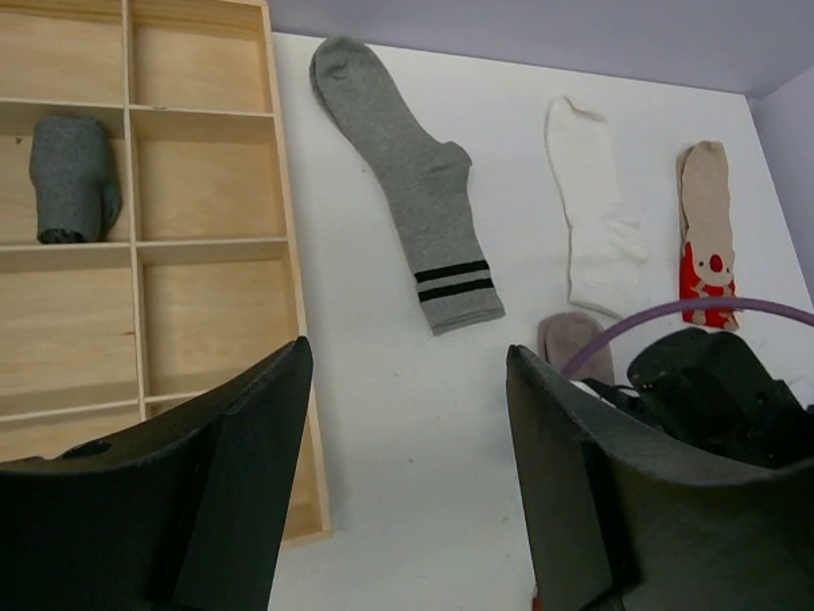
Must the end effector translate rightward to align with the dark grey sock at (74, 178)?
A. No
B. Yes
A. No
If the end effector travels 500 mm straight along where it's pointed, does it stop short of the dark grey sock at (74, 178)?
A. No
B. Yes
A. No
